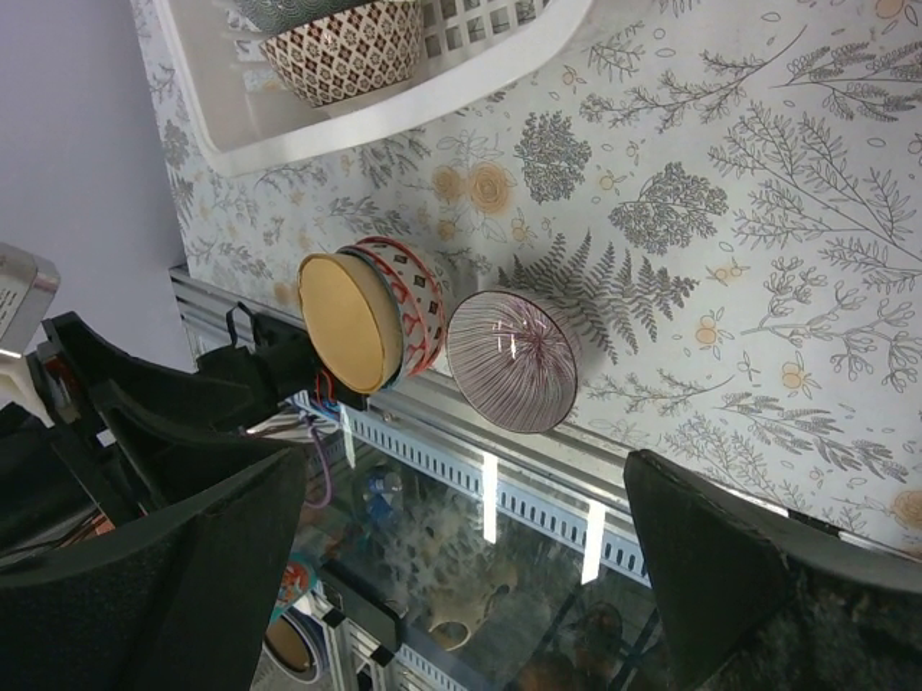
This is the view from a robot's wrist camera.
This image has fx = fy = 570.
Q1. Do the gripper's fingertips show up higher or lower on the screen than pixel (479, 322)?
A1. Lower

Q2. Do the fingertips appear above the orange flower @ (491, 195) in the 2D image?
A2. No

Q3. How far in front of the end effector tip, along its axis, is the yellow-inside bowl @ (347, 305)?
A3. Approx. 22.0cm

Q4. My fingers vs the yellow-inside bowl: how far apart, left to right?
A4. 8.9cm left

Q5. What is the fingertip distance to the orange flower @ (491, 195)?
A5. Approx. 32.4cm

